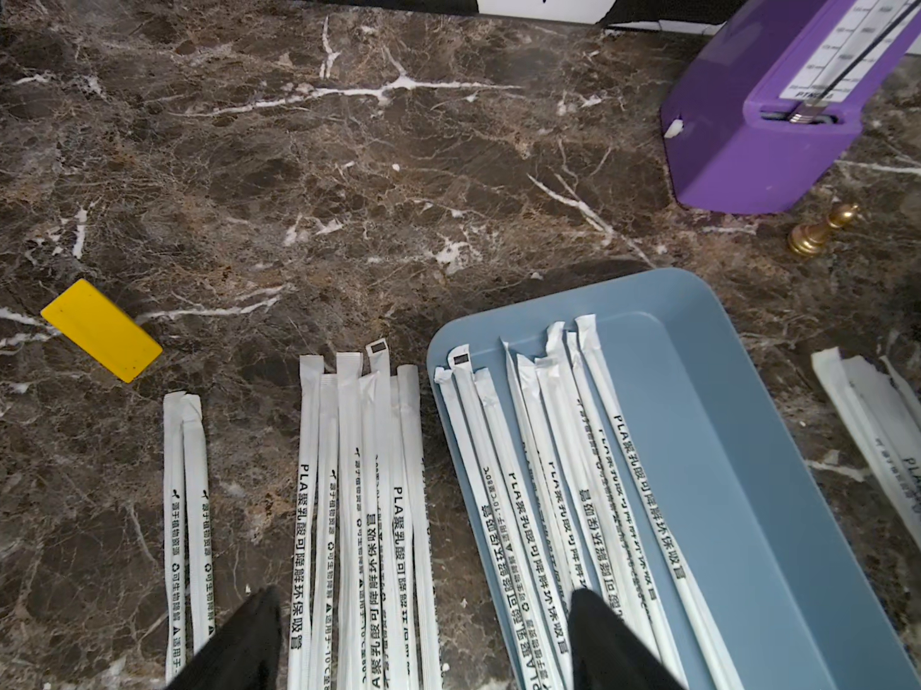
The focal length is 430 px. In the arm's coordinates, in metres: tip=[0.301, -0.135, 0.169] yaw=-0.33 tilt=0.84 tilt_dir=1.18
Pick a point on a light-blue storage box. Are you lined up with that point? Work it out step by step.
Light-blue storage box: at (737, 492)
Where the gripper would land, going straight down: (397, 570)
Offset right in the image ≈ 0.209 m
Offset up in the image ≈ 0.040 m
Image right, in the arm's axes = (cos(yaw), sin(yaw)) = (cos(-0.33), sin(-0.33)) = (0.946, -0.324)
Image up, in the arm's axes = (-sin(yaw), cos(yaw)) = (0.324, 0.946)
Move = offset right × image right + offset up × image up = 0.209 × (0.946, -0.324) + 0.040 × (0.324, 0.946) = (0.211, -0.030) m
Target = tip + move = (0.301, -0.135) + (0.211, -0.030) = (0.512, -0.165) m
Distance to move = √(0.211² + (-0.030)²) = 0.213 m
Lined up (within 0.02 m)? 0.213 ≥ 0.02, so no
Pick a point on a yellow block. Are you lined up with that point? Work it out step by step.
Yellow block: at (100, 328)
Where the gripper would land, going straight down: (397, 570)
Offset right in the image ≈ -0.180 m
Offset up in the image ≈ 0.128 m
Image right, in the arm's axes = (cos(yaw), sin(yaw)) = (cos(-0.33), sin(-0.33)) = (0.946, -0.324)
Image up, in the arm's axes = (-sin(yaw), cos(yaw)) = (0.324, 0.946)
Move = offset right × image right + offset up × image up = -0.180 × (0.946, -0.324) + 0.128 × (0.324, 0.946) = (-0.129, 0.179) m
Target = tip + move = (0.301, -0.135) + (-0.129, 0.179) = (0.172, 0.044) m
Distance to move = √((-0.129)² + 0.179²) = 0.221 m
Lined up (within 0.02 m)? 0.221 ≥ 0.02, so no
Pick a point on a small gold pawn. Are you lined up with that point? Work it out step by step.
Small gold pawn: at (816, 230)
Where the gripper would land, going straight down: (397, 570)
Offset right in the image ≈ 0.306 m
Offset up in the image ≈ 0.213 m
Image right, in the arm's axes = (cos(yaw), sin(yaw)) = (cos(-0.33), sin(-0.33)) = (0.946, -0.324)
Image up, in the arm's axes = (-sin(yaw), cos(yaw)) = (0.324, 0.946)
Move = offset right × image right + offset up × image up = 0.306 × (0.946, -0.324) + 0.213 × (0.324, 0.946) = (0.358, 0.102) m
Target = tip + move = (0.301, -0.135) + (0.358, 0.102) = (0.659, -0.033) m
Distance to move = √(0.358² + 0.102²) = 0.372 m
Lined up (within 0.02 m)? 0.372 ≥ 0.02, so no
